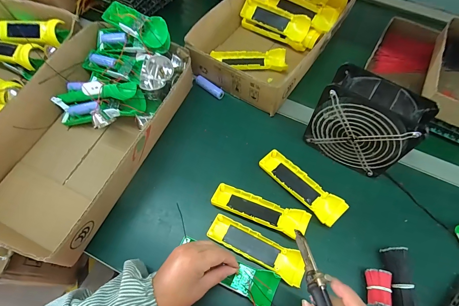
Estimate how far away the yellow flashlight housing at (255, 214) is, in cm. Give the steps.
Edges: (215, 189), (307, 227)
Physical span ≈ 16.6 cm
Span in pixels = √((307 − 215)² + (227 − 189)²) = 100 px
Focal length ≈ 250 px
Distance from the camera = focal length × physical span / span in pixels = 250 × 16.6 / 100 = 41.5 cm
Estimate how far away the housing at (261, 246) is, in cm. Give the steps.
Edges: (212, 221), (303, 275)
Physical span ≈ 16.7 cm
Span in pixels = √((303 − 212)² + (275 − 221)²) = 106 px
Distance from the camera = focal length × physical span / span in pixels = 250 × 16.7 / 106 = 39.4 cm
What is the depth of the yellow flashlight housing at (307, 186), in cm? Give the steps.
Edges: (268, 152), (340, 217)
Physical span ≈ 16.7 cm
Span in pixels = √((340 − 268)² + (217 − 152)²) = 97 px
Distance from the camera = focal length × physical span / span in pixels = 250 × 16.7 / 97 = 43.0 cm
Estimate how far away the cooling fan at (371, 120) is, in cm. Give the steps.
Edges: (321, 94), (421, 142)
Physical span ≈ 17.6 cm
Span in pixels = √((421 − 321)² + (142 − 94)²) = 111 px
Distance from the camera = focal length × physical span / span in pixels = 250 × 17.6 / 111 = 39.6 cm
